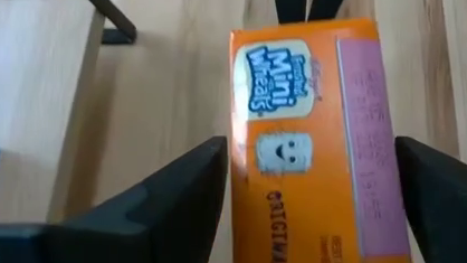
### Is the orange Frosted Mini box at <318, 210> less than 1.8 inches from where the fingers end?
yes

